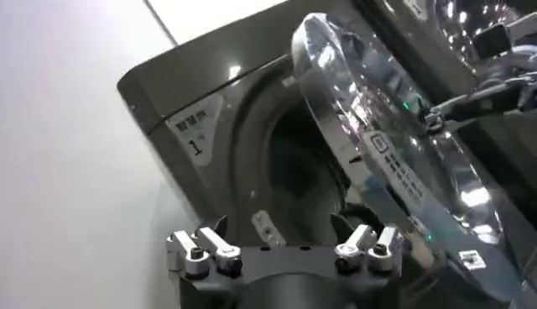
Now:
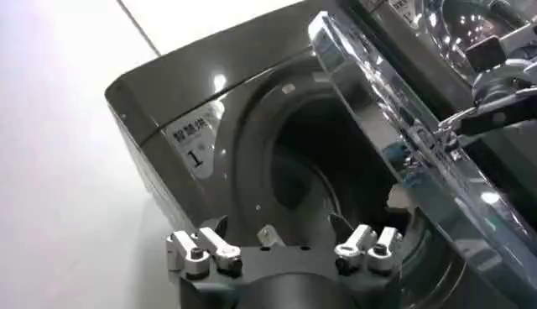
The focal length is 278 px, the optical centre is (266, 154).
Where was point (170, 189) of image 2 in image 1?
[174, 174]
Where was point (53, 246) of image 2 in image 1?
[78, 221]
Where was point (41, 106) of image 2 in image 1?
[67, 92]
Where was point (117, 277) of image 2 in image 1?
[133, 252]
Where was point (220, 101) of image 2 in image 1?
[220, 94]
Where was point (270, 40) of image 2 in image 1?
[272, 34]
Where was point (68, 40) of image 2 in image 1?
[90, 30]
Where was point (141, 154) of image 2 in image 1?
[149, 141]
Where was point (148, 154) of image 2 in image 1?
[154, 143]
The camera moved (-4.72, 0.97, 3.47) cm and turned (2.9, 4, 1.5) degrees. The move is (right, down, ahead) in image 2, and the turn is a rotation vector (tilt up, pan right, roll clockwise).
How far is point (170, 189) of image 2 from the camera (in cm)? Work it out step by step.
Same point in image 1: (174, 174)
Lens distortion: small
With the camera's turn undone = (174, 174) rotated by (-2.9, -4, -1.5) degrees = (152, 192)
Shift in x = 152 − 170 = -18 px
Pixels from centre = 152 − 266 = -114 px
Depth = (focal length × move right − pixels from centre × move ahead) ÷ shift = (278 × (-4.72) − (-114) × 3.47) ÷ (-18) = (-1312.16 − (-395.58)) ÷ (-18) = -916.58 ÷ (-18) = 50.9 cm
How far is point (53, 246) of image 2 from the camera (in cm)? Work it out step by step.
Same point in image 1: (78, 221)
Lens distortion: small
With the camera's turn undone = (78, 221) rotated by (-2.9, -4, -1.5) degrees = (47, 246)
Shift in x = 47 − 53 = -6 px, too small to triangulate
Depth by eye ≈ 103.1 cm
